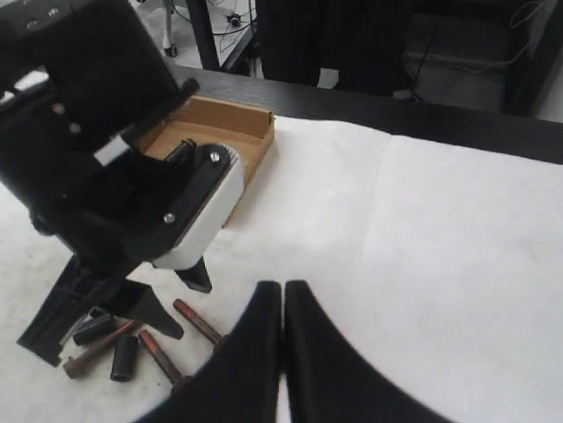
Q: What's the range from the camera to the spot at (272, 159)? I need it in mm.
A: 524
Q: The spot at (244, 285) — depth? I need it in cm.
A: 41.8
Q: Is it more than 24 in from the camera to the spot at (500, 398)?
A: Nope.
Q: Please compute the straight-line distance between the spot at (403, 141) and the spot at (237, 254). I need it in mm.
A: 244
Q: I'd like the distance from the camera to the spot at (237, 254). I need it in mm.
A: 441
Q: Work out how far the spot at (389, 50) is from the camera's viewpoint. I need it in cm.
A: 91.6
